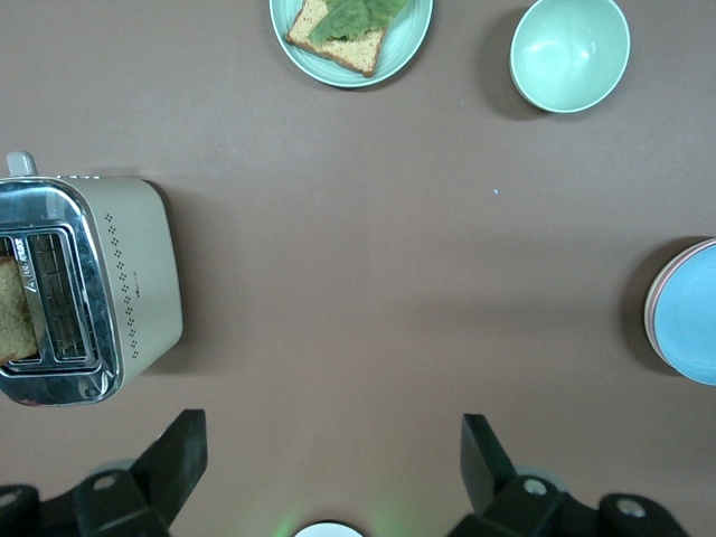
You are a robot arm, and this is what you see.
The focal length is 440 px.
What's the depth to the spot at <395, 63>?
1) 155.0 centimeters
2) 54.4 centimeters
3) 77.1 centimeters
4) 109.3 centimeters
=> 2
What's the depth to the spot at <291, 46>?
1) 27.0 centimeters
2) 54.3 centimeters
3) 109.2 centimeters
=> 2
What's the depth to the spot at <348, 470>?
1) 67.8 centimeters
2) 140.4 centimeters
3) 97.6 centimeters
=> 1
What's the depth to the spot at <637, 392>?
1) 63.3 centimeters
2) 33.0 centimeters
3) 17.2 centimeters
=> 1
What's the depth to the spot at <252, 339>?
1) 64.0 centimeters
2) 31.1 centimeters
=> 1
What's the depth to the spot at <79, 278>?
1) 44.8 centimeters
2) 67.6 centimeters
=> 1
